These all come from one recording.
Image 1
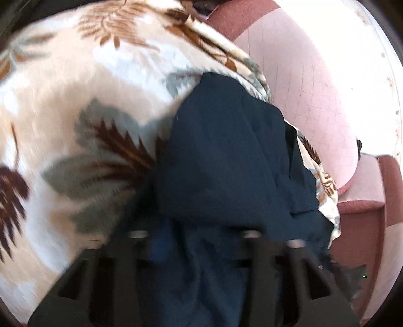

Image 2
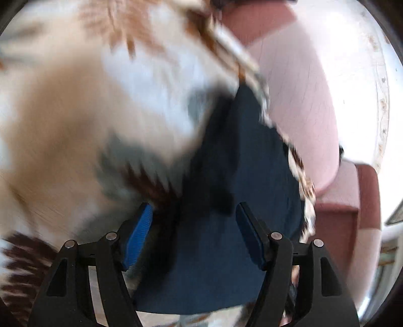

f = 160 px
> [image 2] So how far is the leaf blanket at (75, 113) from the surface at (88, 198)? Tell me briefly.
About 5.1 cm.
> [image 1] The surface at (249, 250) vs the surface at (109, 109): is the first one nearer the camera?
Yes
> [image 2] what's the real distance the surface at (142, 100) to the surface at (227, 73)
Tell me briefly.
16.0 cm
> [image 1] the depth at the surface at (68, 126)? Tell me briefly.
It's 9.7 cm away.
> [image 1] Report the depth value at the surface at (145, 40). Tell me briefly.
15.9 cm, roughly.
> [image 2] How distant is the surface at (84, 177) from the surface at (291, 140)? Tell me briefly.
49.8 cm or so.
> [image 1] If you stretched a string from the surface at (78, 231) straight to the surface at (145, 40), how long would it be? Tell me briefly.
Estimated: 24.3 cm.
